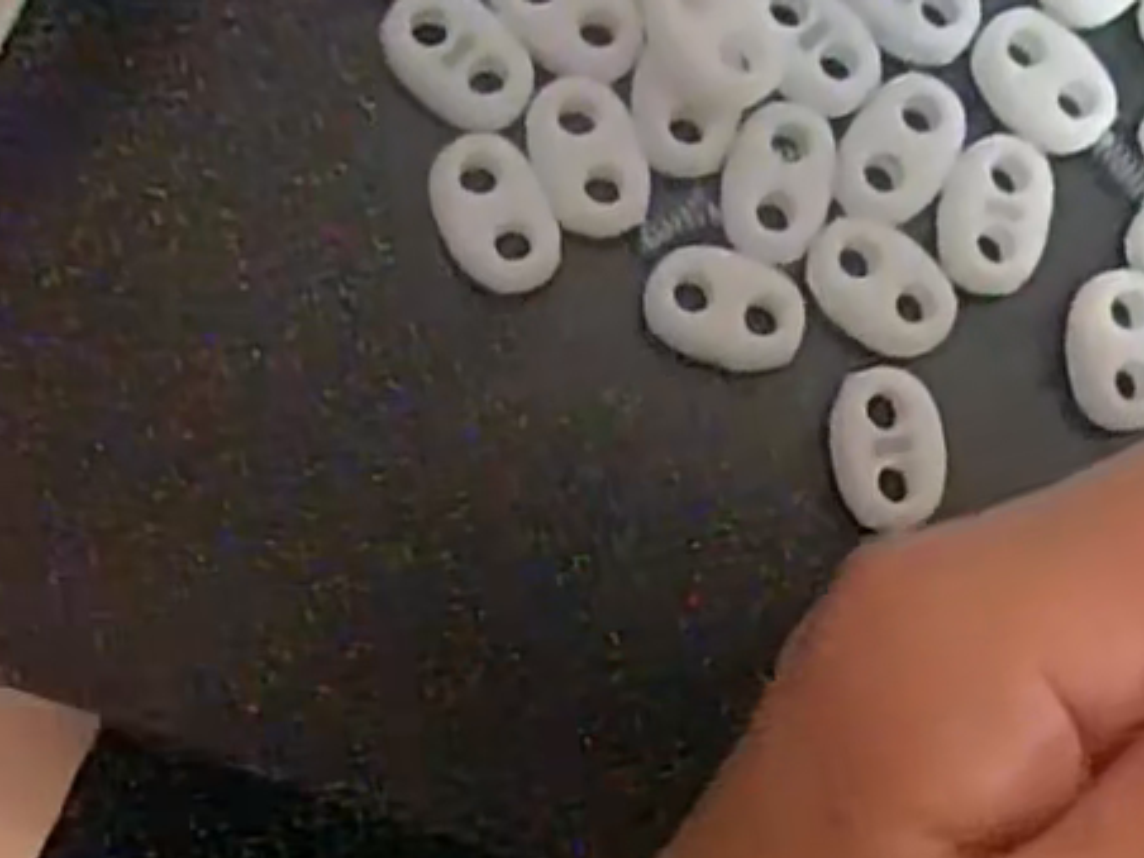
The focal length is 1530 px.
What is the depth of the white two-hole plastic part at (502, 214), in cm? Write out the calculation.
Edge pixels: (454, 140), (530, 292)
True size ≈ 2.3 cm
Apparent size = √((530 - 454)² + (292 - 140)²) = 170 px
Depth = focal length · true size / apparent size = 1530 · 2.3 / 170 = 20.7 cm
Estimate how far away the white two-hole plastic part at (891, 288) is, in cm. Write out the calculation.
Edge pixels: (816, 235), (946, 339)
True size ≈ 2.3 cm
Apparent size = √((946 - 816)² + (339 - 235)²) = 166 px
Depth = focal length · true size / apparent size = 1530 · 2.3 / 166 = 21.2 cm
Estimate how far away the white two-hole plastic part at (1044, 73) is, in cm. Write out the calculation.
Edge pixels: (983, 28), (1101, 136)
True size ≈ 2.3 cm
Apparent size = √((1101 - 983)² + (136 - 28)²) = 160 px
Depth = focal length · true size / apparent size = 1530 · 2.3 / 160 = 22.0 cm
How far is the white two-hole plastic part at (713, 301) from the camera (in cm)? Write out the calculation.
Edge pixels: (642, 309), (805, 309)
True size ≈ 2.3 cm
Apparent size = 805 - 642 = 163 px
Depth = focal length · true size / apparent size = 1530 · 2.3 / 163 = 21.6 cm
